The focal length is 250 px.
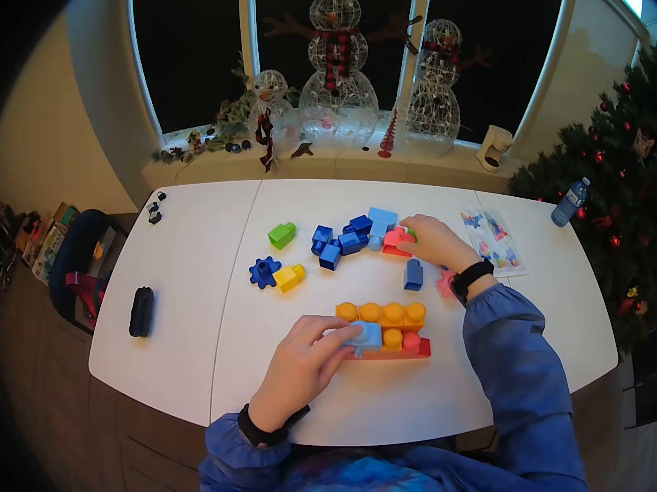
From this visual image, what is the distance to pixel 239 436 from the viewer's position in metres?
0.241

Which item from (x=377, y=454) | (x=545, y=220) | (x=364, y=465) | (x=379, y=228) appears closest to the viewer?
(x=364, y=465)

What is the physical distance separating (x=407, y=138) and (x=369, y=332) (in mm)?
1219

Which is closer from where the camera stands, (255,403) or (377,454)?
(255,403)

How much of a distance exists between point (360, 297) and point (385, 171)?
101.9cm

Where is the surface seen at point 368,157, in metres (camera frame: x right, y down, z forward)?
(0.206, -0.481, 1.302)

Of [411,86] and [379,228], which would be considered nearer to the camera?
[379,228]

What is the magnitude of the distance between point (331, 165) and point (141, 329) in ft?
3.775

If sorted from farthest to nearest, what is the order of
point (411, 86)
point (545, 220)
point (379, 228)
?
point (411, 86) > point (545, 220) > point (379, 228)

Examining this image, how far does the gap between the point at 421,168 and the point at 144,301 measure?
1.376 m

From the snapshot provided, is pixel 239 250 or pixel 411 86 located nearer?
pixel 239 250

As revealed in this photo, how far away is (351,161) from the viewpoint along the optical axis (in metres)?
1.301

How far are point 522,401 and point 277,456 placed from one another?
0.317 m

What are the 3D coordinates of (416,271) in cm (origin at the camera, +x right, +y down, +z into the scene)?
(16.0, 4.7, 44.0)

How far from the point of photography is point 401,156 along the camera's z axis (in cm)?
128.5

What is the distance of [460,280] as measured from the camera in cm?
31.9

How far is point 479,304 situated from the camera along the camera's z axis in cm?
28.1

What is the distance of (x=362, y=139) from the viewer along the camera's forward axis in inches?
50.35

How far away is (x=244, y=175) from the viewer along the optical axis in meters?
1.280

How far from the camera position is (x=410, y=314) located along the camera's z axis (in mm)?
318

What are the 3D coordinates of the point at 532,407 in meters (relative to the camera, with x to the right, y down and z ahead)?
(0.222, 0.184, 0.168)

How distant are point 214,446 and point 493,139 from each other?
1.665m

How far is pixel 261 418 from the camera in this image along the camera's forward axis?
24.0cm
